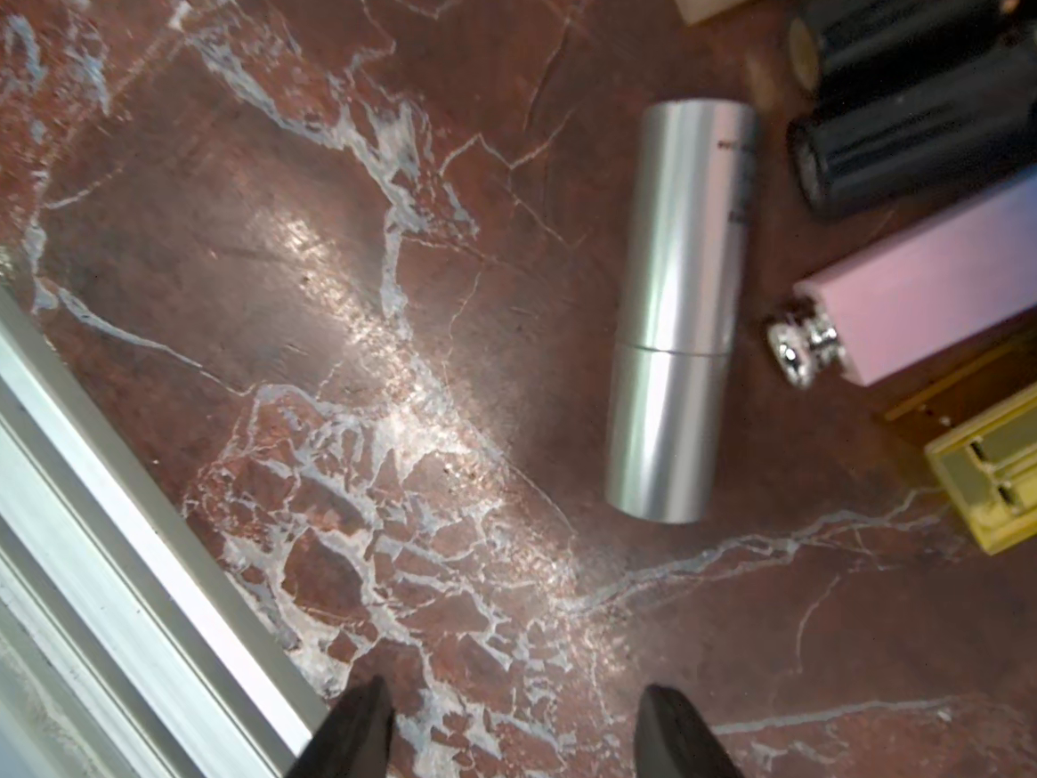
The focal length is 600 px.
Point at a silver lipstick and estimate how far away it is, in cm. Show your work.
Position in the image: (680, 312)
Opposite edges: (620, 303), (736, 316)
Apparent size = sqrt((736 - 620)^2 + (316 - 303)^2) = 117 px
Physical size: about 2.2 cm
Depth = focal length * physical size / apparent size = 600 * 2.2 / 117 = 11.3 cm
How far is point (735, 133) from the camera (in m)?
0.106
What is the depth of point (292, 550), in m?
0.161
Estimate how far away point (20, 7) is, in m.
0.150
